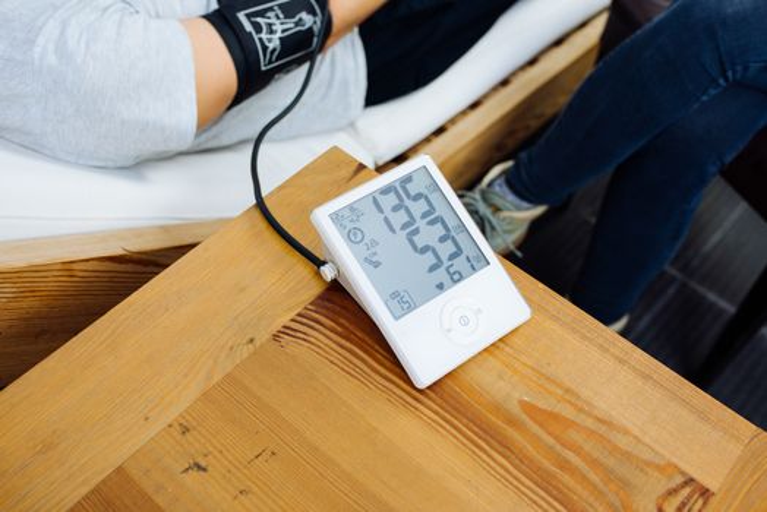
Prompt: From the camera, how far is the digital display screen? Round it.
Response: 0.87 metres

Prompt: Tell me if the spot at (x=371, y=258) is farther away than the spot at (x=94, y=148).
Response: no

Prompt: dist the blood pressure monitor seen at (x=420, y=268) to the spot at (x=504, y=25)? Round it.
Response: 0.48 metres

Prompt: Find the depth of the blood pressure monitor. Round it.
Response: 0.87 metres

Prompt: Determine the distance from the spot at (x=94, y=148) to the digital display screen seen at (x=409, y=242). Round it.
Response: 0.33 metres

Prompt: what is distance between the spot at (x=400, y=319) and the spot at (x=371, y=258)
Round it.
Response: 0.06 metres

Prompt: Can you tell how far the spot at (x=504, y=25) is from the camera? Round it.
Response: 1.24 metres

